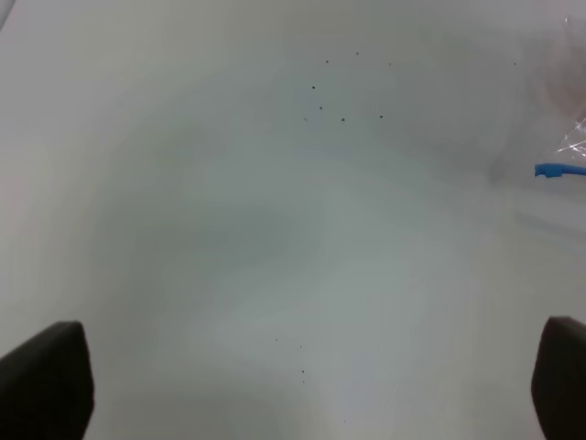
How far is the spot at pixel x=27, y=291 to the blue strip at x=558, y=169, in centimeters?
Approx. 41.9 cm.
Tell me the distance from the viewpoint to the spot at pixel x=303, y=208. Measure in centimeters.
Approx. 43.8 cm.
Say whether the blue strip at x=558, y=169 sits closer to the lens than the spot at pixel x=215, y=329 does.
No.
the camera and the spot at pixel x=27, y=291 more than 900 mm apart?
No.
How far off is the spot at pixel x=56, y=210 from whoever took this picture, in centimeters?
Approx. 43.4 cm.
